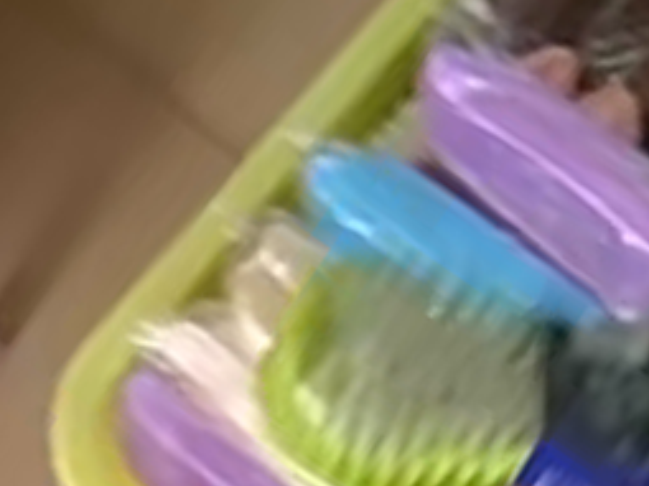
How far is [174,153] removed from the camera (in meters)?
1.656

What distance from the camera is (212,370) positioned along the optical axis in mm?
829

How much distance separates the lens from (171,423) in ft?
2.737

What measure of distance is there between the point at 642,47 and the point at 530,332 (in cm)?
39.2

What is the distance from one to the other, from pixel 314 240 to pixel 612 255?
124 mm

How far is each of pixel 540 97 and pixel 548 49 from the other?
0.281ft

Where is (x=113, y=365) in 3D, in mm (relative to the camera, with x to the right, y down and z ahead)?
(-95, 55, 859)

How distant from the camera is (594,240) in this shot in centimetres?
75.5

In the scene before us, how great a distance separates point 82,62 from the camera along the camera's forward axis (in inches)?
66.52

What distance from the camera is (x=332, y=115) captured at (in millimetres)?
890

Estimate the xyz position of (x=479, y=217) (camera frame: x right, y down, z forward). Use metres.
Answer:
(0.065, -0.011, 0.788)

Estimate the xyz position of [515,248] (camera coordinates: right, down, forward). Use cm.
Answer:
(7.9, 0.2, 78.0)

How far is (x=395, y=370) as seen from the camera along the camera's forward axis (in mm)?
504

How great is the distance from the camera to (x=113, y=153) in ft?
5.414

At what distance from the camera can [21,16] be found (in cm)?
174.5

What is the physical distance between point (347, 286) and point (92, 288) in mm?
1118

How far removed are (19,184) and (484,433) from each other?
3.899 feet
